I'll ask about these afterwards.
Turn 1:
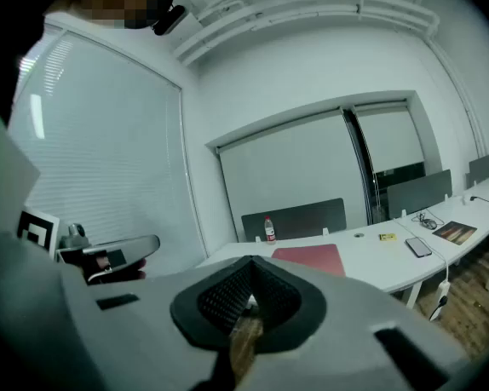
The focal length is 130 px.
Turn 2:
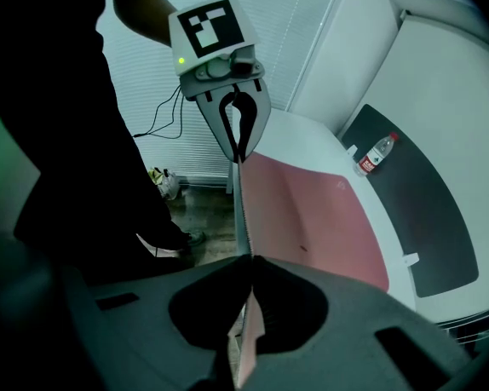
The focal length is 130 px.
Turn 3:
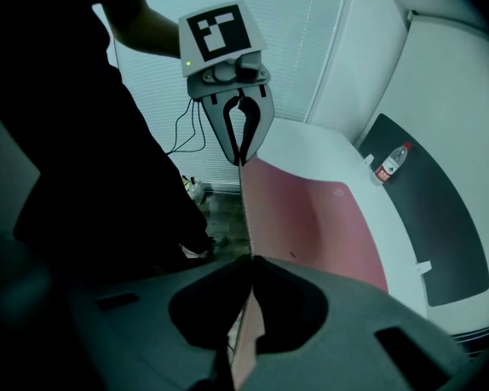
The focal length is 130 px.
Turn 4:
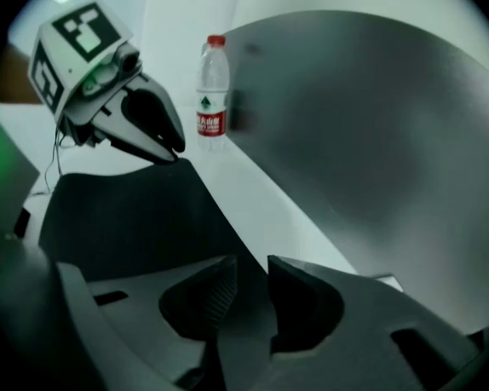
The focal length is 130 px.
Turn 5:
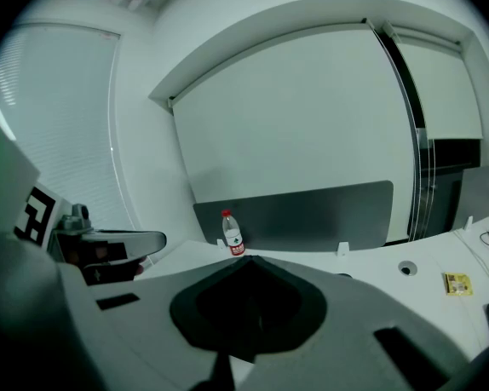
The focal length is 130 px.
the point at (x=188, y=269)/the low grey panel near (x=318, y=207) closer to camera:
The low grey panel near (x=318, y=207).
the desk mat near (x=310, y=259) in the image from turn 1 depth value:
0.608 m.
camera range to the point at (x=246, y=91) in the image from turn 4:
0.193 m.
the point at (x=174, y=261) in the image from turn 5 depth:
0.605 m.
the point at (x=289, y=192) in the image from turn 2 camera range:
0.288 m.
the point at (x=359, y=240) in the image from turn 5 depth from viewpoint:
0.330 m.
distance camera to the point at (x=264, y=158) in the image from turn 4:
0.236 m.
